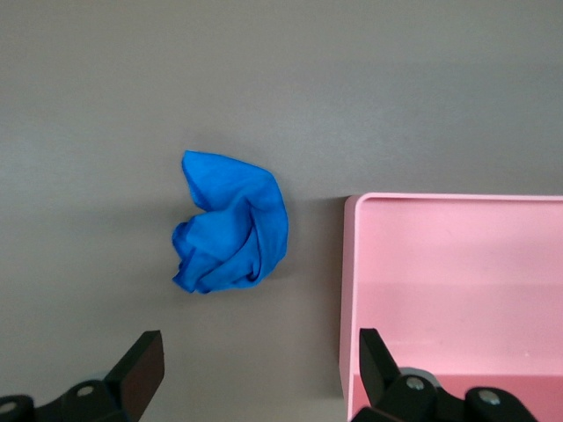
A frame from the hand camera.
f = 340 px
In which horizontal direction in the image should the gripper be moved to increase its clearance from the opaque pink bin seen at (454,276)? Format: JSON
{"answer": "left"}
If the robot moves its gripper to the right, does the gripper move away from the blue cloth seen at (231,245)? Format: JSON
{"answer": true}
